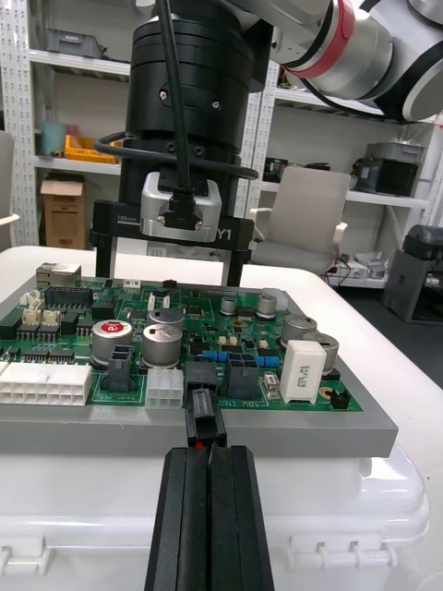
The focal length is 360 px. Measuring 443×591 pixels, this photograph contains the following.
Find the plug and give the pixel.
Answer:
(204,423)

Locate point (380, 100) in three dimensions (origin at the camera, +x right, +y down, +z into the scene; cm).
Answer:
(15.9, -19.1, 35.2)

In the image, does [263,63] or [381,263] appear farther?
[381,263]

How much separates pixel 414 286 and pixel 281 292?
8.810 ft

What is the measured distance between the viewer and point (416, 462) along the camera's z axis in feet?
1.095

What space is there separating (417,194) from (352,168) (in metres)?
0.539

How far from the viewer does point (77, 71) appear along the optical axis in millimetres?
2139

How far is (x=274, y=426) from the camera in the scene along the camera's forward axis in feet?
0.450

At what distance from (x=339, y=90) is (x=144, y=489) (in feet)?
1.181

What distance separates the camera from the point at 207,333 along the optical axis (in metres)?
0.206

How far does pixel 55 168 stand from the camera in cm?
222.5

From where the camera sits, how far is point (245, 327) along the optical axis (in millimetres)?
220

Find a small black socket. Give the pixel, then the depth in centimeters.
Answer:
(200,375), 14.6 centimeters

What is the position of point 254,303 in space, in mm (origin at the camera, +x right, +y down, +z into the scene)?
(25, 6, 257)

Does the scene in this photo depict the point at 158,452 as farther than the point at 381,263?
No

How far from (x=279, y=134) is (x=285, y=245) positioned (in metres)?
1.116

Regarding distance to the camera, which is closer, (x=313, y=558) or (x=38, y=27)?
(x=313, y=558)

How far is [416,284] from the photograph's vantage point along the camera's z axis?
101.76 inches

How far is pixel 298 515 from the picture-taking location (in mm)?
152
